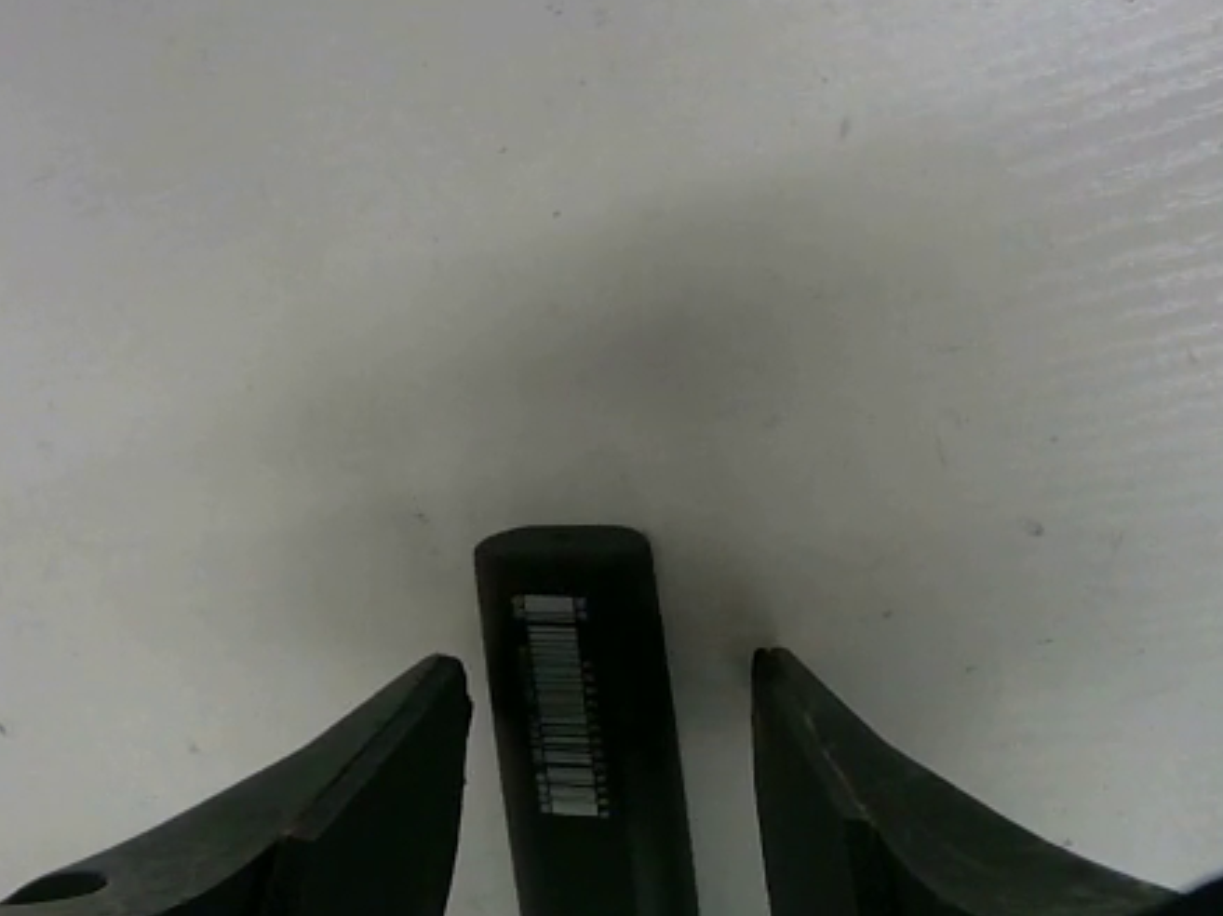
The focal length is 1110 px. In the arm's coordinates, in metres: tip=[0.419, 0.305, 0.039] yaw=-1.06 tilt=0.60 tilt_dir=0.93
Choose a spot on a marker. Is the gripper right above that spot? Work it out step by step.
Marker: pixel (571, 607)
Where the gripper would land: (609, 675)
Offset right in the picture ≈ -0.001 m
Offset up in the picture ≈ 0.014 m
Picture right, in the arm's axes = (cos(yaw), sin(yaw)) = (cos(-1.06), sin(-1.06)) = (0.489, -0.872)
Picture up, in the arm's axes = (-sin(yaw), cos(yaw)) = (0.872, 0.489)
Move = offset right × picture right + offset up × picture up = -0.001 × (0.489, -0.872) + 0.014 × (0.872, 0.489) = (0.012, 0.008) m
New position = tip + move = (0.419, 0.305) + (0.012, 0.008) = (0.431, 0.313) m
Length of the move = √(0.012² + 0.008²) = 0.014 m
Lined up (within 0.02 m)? 0.014 < 0.02, so yes
